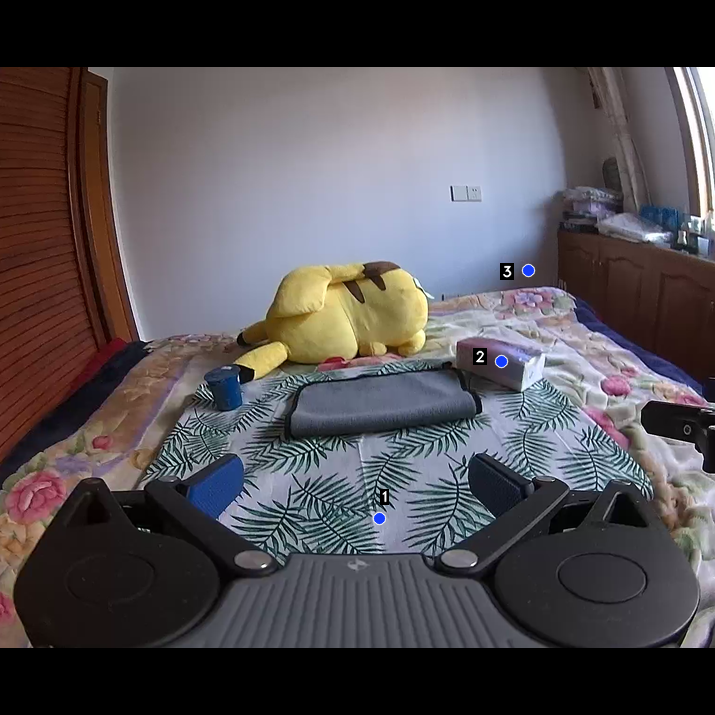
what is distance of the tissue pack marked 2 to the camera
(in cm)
Around 59 cm.
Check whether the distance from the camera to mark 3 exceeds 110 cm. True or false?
True.
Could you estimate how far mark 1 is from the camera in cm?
Around 35 cm.
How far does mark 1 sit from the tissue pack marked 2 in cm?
Around 37 cm.
